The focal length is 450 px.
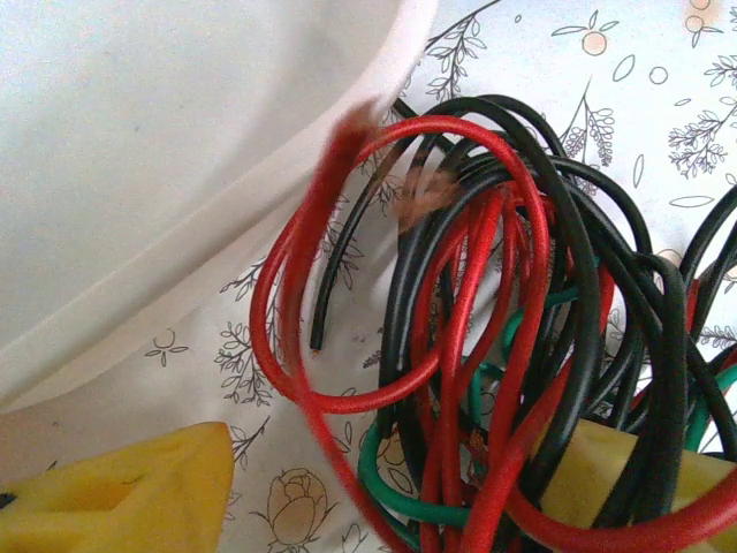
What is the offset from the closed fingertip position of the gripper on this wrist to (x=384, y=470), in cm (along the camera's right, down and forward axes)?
(0.1, 1.7, 2.6)

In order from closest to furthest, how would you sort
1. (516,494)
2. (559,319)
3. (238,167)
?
(516,494)
(559,319)
(238,167)

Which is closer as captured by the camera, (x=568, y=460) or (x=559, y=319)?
(x=568, y=460)

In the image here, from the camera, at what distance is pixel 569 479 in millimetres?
74

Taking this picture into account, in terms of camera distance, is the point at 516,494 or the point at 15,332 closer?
the point at 516,494

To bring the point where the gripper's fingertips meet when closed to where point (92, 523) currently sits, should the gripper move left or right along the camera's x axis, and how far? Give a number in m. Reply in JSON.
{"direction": "left", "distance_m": 0.039}

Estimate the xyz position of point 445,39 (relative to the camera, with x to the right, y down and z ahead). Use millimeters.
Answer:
(23, -74, 139)

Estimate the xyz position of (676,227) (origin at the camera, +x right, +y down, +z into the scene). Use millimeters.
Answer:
(91, -15, 134)

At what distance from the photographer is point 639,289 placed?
0.10 metres

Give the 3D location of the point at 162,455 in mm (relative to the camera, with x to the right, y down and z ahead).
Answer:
(-36, 31, 76)

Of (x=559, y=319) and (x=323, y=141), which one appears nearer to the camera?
(x=323, y=141)

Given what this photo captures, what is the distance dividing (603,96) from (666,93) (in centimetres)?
2.0

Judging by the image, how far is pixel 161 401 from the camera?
12.0cm

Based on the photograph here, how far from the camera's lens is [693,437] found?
0.339ft

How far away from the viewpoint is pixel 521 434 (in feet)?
0.22

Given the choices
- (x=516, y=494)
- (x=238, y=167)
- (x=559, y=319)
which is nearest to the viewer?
(x=516, y=494)

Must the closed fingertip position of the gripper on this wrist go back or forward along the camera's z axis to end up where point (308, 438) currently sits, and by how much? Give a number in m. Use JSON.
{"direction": "forward", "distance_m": 0.027}

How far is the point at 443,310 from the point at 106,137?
0.353 feet

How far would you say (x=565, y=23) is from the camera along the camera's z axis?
0.465 ft

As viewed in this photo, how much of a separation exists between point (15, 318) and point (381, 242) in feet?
0.34

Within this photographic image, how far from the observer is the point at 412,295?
0.286ft

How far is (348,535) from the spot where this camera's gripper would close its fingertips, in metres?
0.04

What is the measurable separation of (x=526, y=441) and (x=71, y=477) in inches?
2.80

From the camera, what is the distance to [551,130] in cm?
12.0

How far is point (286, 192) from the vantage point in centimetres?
6.4

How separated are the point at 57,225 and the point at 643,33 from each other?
0.19 m

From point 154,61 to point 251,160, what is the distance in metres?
0.04
